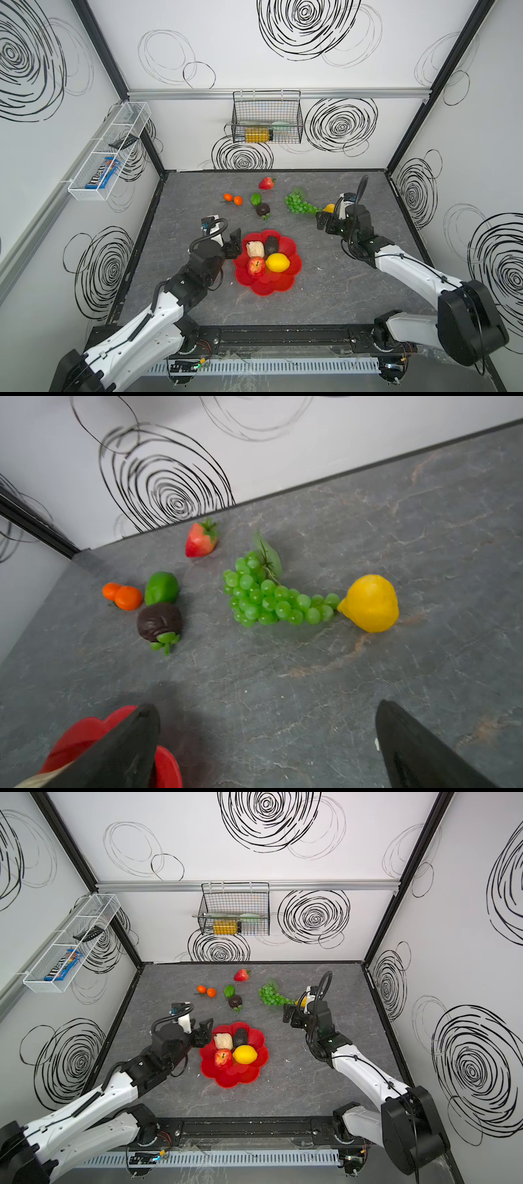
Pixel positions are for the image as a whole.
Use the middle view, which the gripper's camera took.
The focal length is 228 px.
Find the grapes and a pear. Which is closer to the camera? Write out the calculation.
Grapes: at (265, 599), depth ≈ 27.3 cm
Pear: at (371, 603), depth ≈ 22.7 cm
Compare the depths: 22.7 < 27.3
Answer: pear
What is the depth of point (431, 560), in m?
0.27
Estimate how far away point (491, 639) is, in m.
0.21
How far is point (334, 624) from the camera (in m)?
0.28
